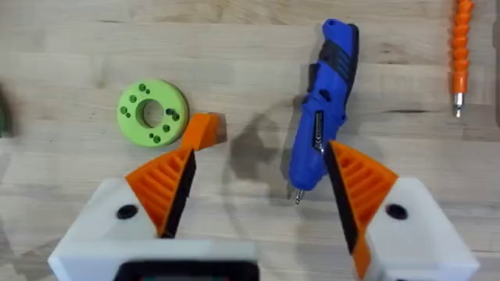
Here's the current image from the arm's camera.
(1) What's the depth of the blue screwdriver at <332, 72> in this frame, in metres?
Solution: ~0.328 metres
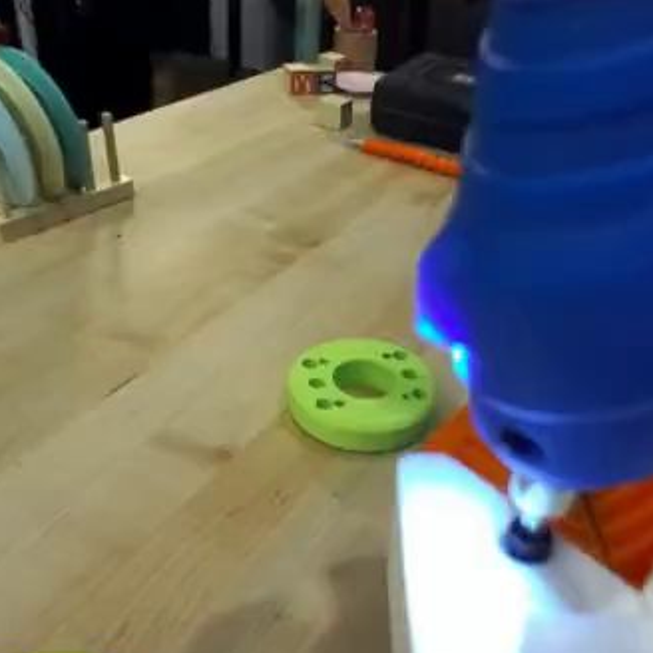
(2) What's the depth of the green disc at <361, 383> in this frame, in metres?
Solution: ~0.448 metres
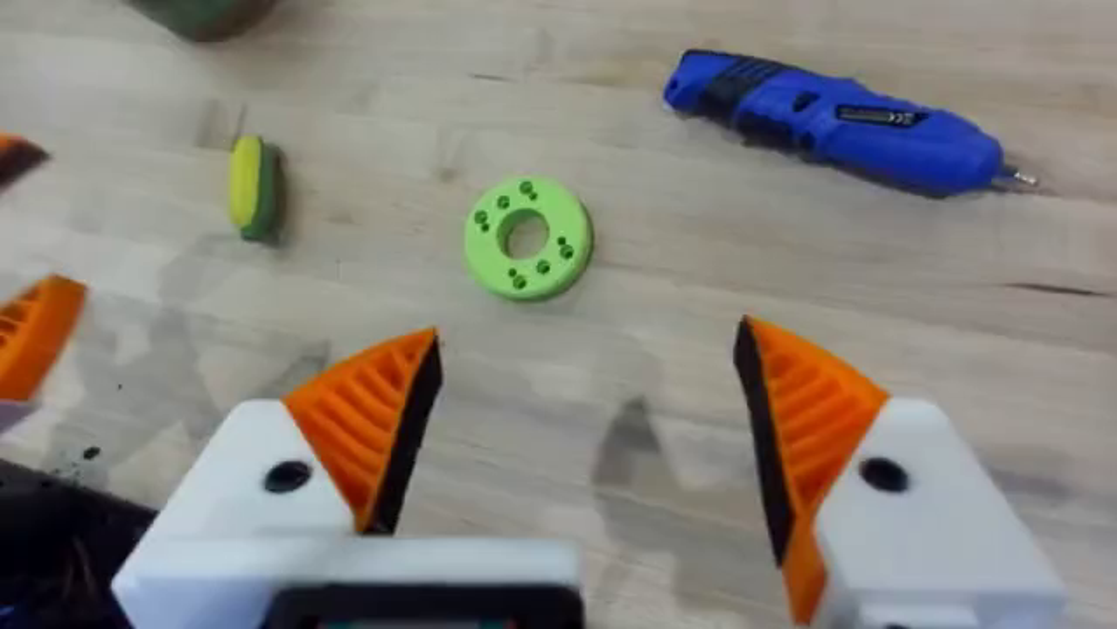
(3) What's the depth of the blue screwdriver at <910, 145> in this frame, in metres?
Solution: ~0.377 metres
